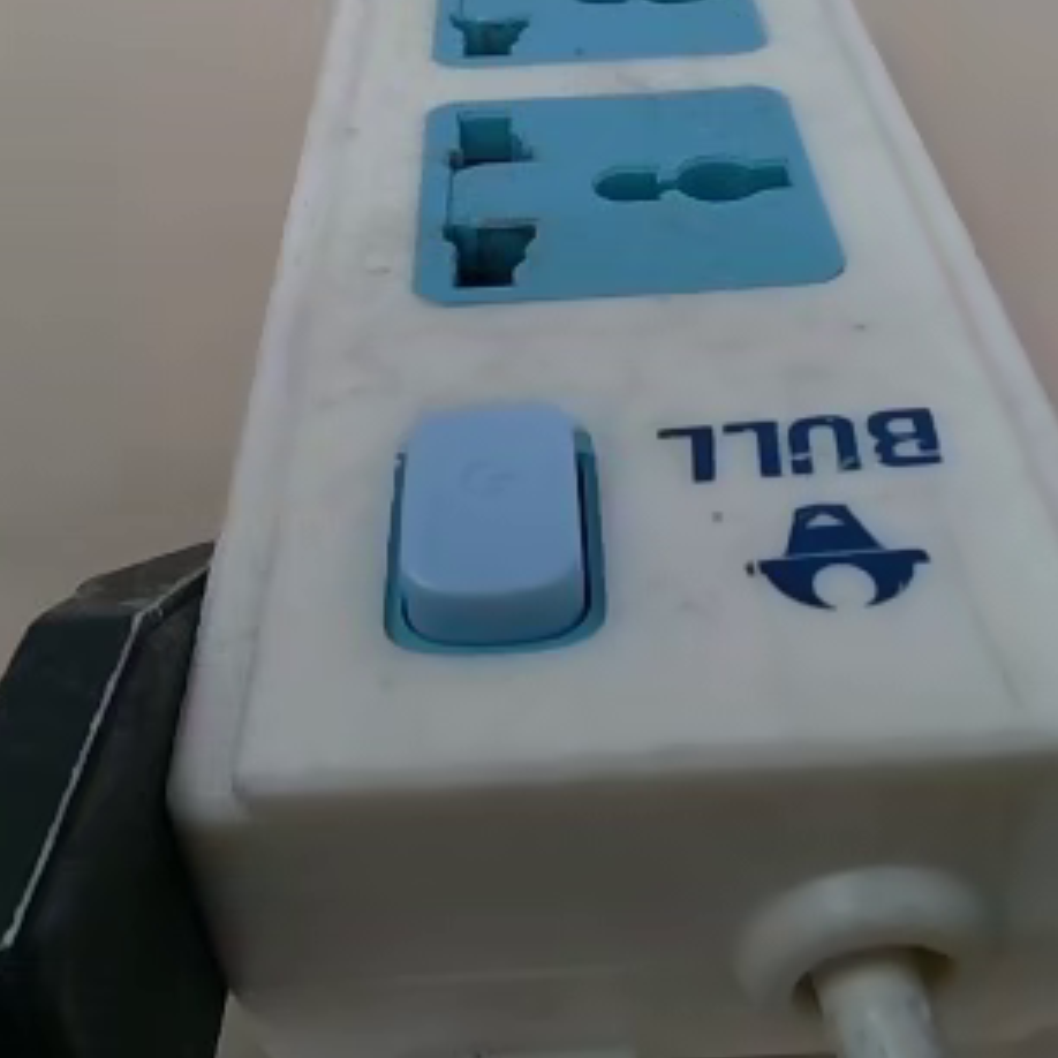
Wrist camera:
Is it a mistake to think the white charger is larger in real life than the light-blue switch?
No
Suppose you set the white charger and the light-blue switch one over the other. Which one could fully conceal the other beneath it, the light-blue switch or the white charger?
The white charger
